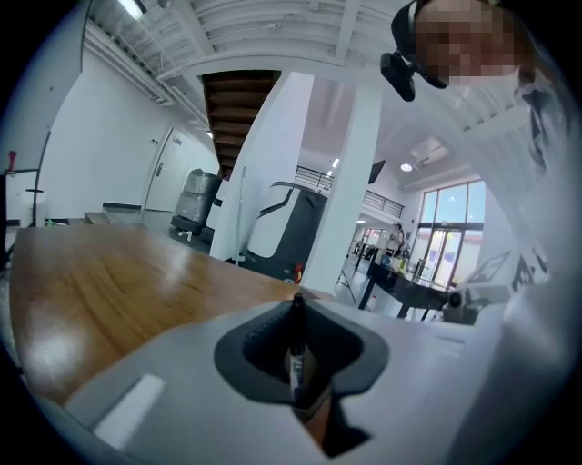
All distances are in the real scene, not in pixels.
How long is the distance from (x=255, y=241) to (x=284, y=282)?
0.936 meters

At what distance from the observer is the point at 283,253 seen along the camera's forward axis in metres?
1.284

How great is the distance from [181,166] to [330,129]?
5279mm

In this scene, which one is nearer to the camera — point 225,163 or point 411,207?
point 225,163

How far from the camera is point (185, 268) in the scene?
0.350 metres

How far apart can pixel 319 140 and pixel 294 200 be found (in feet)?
18.471

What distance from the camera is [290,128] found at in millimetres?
1922

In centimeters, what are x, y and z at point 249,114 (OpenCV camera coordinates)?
(-66.1, -180.8, 166.8)

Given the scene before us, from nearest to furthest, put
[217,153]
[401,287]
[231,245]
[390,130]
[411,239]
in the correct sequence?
[401,287], [231,245], [217,153], [390,130], [411,239]

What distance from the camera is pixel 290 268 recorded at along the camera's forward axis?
1.268 m

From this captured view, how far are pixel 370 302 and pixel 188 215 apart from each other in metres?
2.683

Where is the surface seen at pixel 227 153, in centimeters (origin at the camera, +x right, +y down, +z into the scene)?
(-129.6, -157.5, 237.0)

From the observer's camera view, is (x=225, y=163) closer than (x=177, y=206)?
No

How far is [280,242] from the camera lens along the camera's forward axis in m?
1.292

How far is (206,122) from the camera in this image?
2.321m

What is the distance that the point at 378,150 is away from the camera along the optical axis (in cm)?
505.6

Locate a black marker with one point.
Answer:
[296, 355]

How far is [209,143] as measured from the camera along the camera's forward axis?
3438mm
